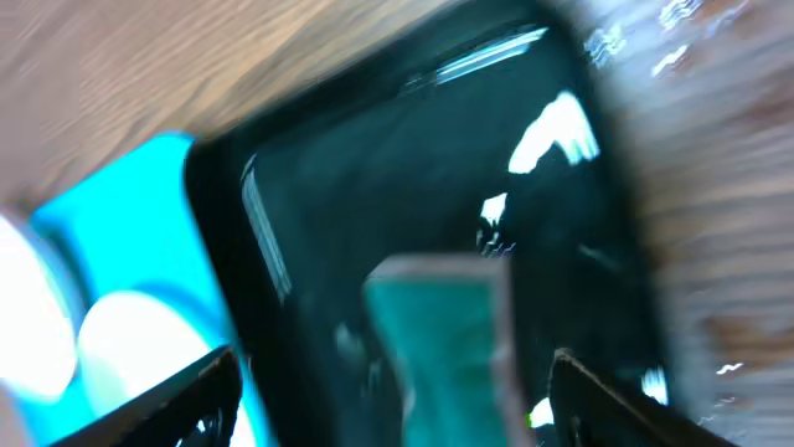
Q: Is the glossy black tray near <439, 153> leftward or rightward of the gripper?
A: Right.
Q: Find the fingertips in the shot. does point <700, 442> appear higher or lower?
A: In the shot, point <700, 442> appears lower than the fingertips.
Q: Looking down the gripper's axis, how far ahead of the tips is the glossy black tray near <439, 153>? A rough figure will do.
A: 10cm in the pointing direction.
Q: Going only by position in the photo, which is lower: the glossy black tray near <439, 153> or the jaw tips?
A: In the photo, the jaw tips appear lower than the glossy black tray near <439, 153>.
